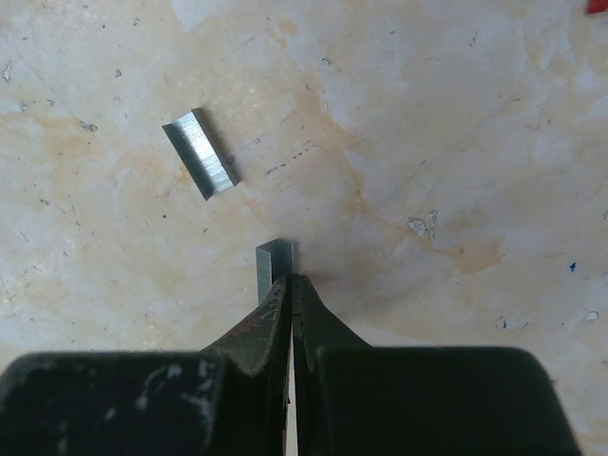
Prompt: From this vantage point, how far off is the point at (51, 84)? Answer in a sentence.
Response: The range from the camera to the point at (51, 84) is 5.1in.

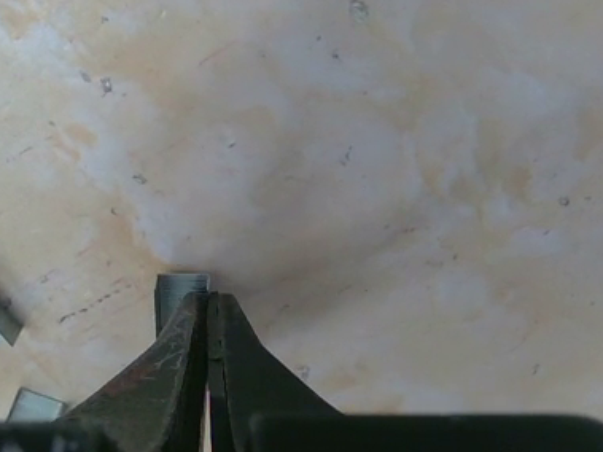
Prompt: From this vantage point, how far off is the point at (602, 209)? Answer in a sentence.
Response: The range from the camera to the point at (602, 209) is 6.2in.

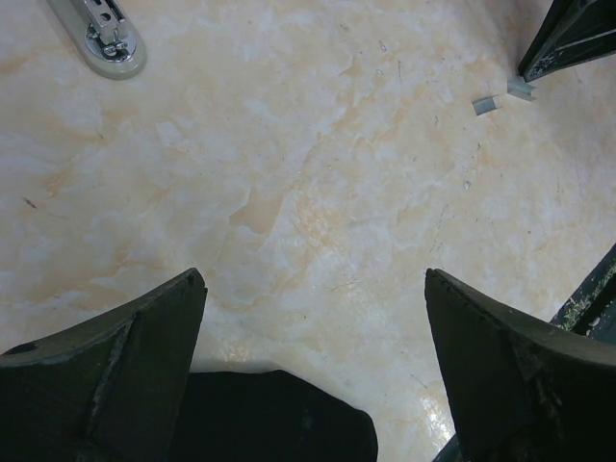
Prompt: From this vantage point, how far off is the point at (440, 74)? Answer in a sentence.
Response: The range from the camera to the point at (440, 74) is 13.8in.

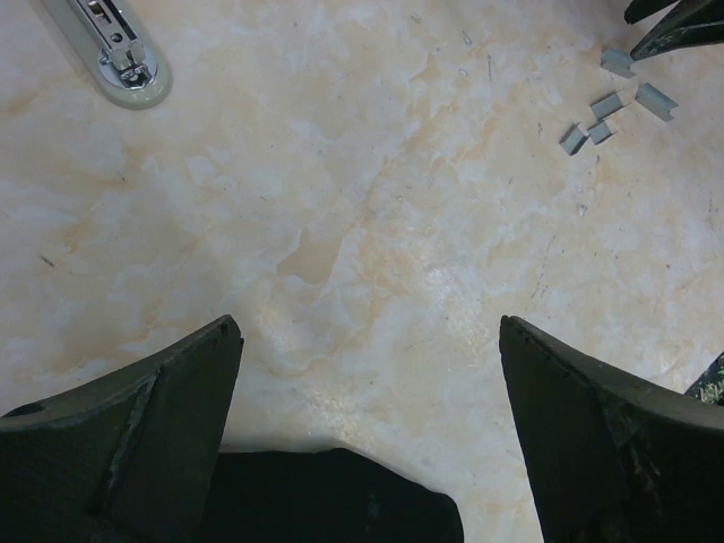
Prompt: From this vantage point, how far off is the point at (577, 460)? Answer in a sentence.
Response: The range from the camera to the point at (577, 460) is 3.6in.

